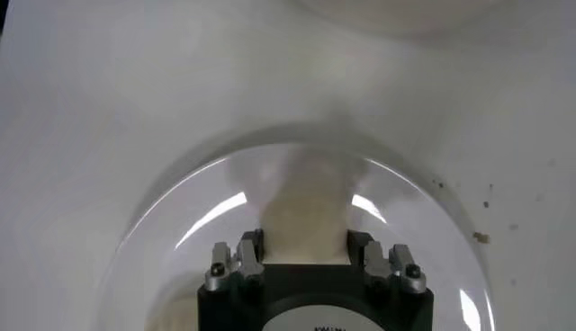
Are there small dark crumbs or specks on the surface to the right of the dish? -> Yes, a few.
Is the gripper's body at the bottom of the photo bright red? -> No, it's black.
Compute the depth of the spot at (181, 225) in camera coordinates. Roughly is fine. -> 245 millimetres.
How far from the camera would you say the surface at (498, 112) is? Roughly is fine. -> 265 millimetres.
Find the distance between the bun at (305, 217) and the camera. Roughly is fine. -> 247 millimetres.
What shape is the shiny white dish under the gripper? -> It looks round, with a curved rim.
